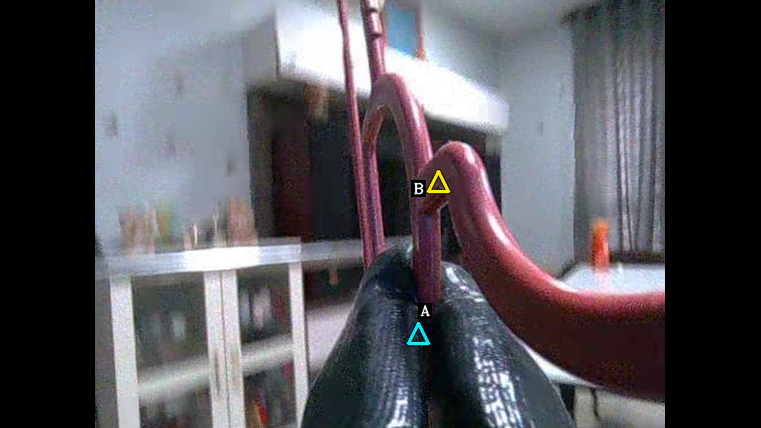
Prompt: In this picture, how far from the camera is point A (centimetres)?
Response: It's roughly 6.9 centimeters from the lens.

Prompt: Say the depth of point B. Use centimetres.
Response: It's 7.4 centimeters away.

